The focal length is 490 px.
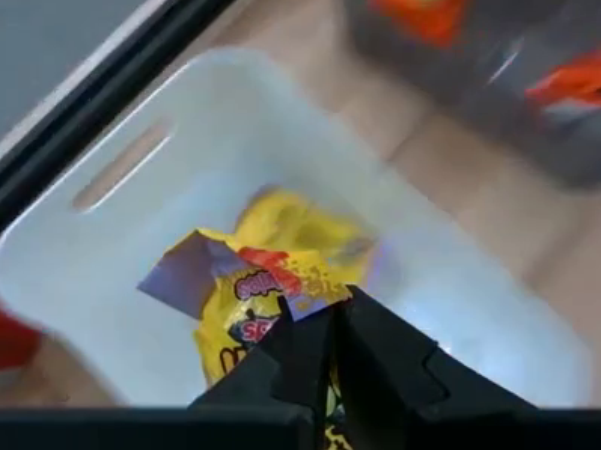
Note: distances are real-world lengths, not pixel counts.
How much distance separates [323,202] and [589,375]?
0.16 meters

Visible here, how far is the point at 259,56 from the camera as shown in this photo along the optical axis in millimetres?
284

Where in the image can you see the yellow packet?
(270, 283)

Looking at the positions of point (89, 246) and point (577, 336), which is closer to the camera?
point (89, 246)

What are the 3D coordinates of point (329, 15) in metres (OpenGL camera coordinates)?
(0.017, 0.125, -0.289)

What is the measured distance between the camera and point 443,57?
27.9 cm

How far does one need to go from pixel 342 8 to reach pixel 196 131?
12.0 cm

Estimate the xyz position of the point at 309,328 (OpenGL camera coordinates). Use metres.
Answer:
(0.001, -0.017, -0.082)

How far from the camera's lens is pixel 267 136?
264mm

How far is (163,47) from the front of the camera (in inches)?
10.72

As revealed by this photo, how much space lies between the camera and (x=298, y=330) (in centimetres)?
8.2

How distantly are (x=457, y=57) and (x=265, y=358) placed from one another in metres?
0.26

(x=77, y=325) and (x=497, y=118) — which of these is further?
(x=497, y=118)

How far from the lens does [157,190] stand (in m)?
0.24

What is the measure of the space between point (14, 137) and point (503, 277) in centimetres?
27.3

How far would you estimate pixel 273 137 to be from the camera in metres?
0.27

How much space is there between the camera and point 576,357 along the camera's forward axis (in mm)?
248
